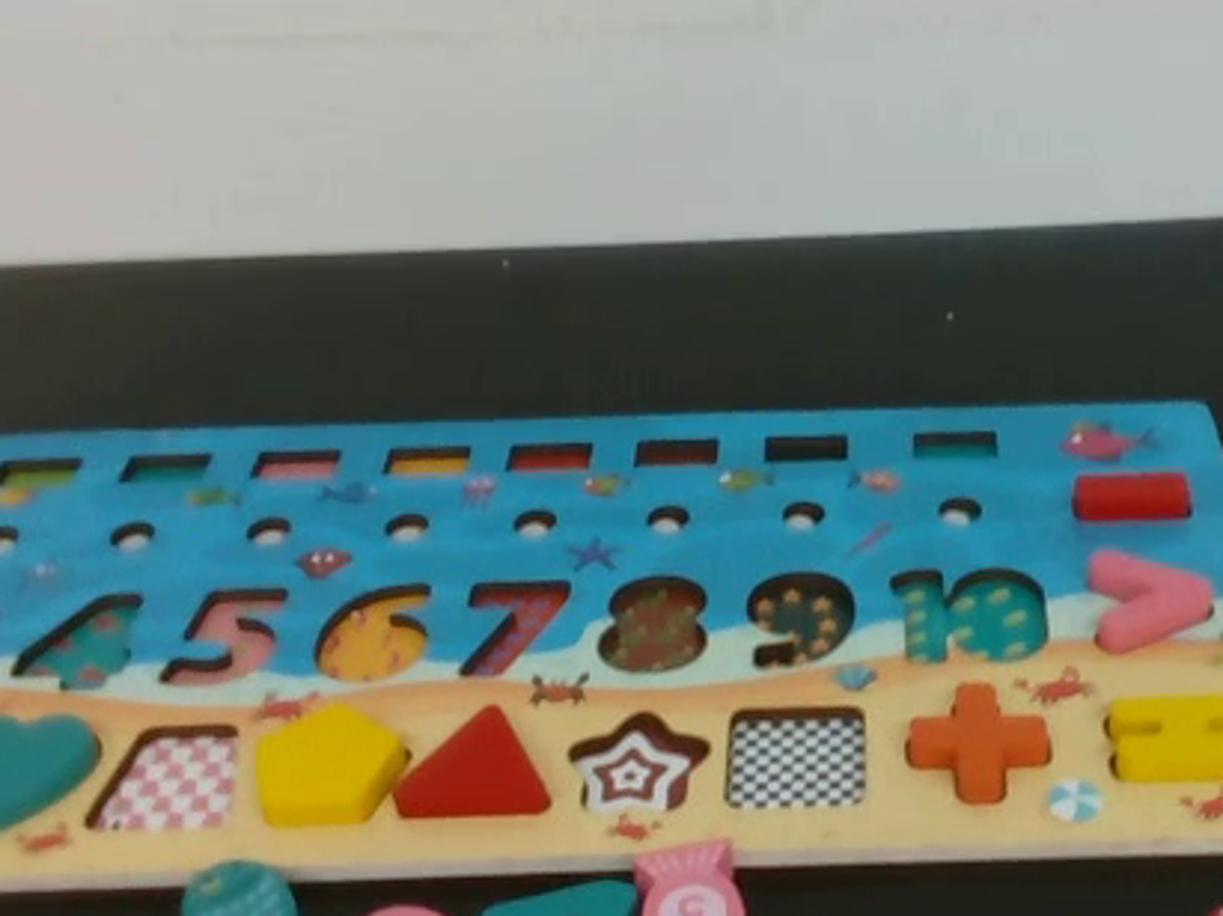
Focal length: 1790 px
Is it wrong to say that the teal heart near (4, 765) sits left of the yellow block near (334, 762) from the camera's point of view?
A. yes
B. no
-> B.
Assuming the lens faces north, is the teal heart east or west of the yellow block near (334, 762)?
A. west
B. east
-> A.
